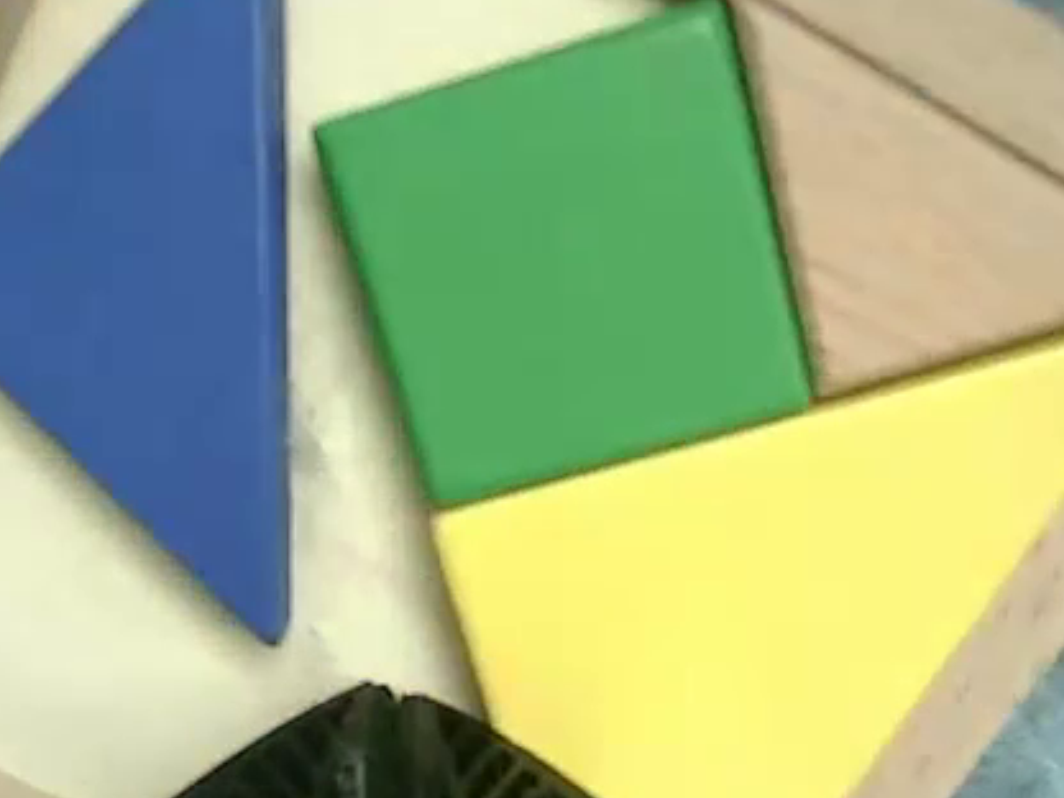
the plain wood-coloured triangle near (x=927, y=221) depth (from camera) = 9.9 centimetres
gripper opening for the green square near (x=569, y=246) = 3.6 centimetres
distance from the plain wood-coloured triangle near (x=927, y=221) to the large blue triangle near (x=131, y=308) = 7.0 centimetres
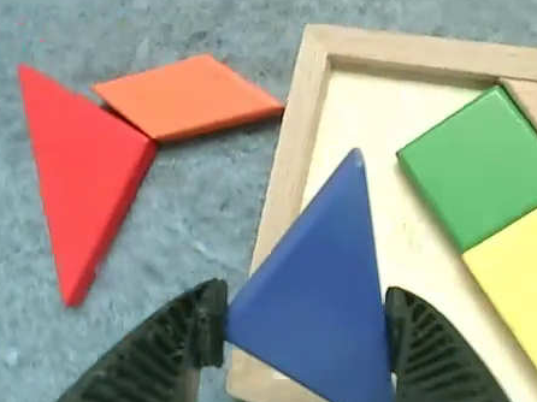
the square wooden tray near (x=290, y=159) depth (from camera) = 17.8 centimetres
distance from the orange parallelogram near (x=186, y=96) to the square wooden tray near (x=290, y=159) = 4.5 centimetres
